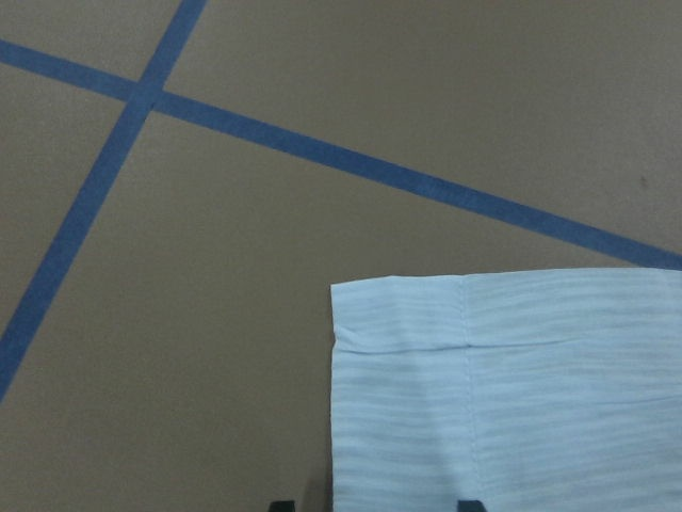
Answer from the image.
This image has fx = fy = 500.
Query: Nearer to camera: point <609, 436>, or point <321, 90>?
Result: point <609, 436>
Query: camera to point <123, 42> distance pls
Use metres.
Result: 0.204
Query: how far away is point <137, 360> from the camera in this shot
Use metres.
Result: 0.166
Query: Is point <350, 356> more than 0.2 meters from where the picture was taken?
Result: No.
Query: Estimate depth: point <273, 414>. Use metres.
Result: 0.164
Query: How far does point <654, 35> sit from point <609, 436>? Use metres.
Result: 0.182
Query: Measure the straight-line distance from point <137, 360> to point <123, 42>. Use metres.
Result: 0.131
